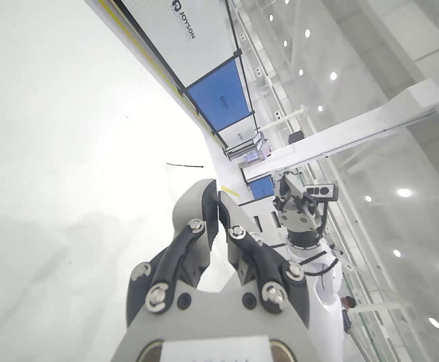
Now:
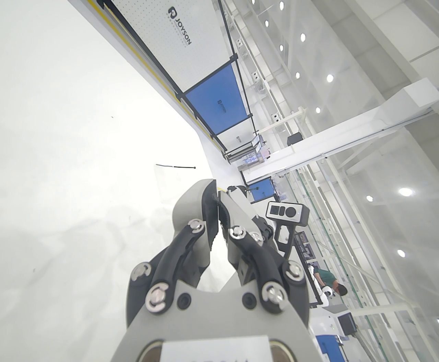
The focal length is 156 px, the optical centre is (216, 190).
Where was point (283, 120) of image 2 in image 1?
[285, 118]
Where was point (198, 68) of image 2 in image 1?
[200, 62]
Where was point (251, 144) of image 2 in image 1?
[252, 141]
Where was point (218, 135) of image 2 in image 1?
[219, 132]
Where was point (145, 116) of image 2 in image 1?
[152, 114]
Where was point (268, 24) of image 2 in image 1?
[273, 18]
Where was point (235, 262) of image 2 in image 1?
on the gripper
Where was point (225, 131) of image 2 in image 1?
[226, 128]
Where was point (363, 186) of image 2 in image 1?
[362, 186]
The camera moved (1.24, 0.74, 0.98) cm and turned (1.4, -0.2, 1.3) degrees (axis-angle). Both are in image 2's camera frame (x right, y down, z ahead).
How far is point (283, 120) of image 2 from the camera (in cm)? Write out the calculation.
Match in image 1: (285, 118)
Lens distortion: small
Without the rotation = (285, 118) rotated by (-1.4, 0.2, -1.3) degrees = (283, 121)
Parallax in y = 121 − 120 = 1 px, too small to triangulate
Depth by eye ≈ 395.9 cm
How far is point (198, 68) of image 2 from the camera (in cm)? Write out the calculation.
Match in image 1: (200, 62)
Lens distortion: small
Without the rotation = (200, 62) rotated by (-1.4, 0.2, -1.3) degrees = (198, 69)
Parallax in y = 69 − 68 = 1 px, too small to triangulate
Depth by eye ≈ 203.4 cm
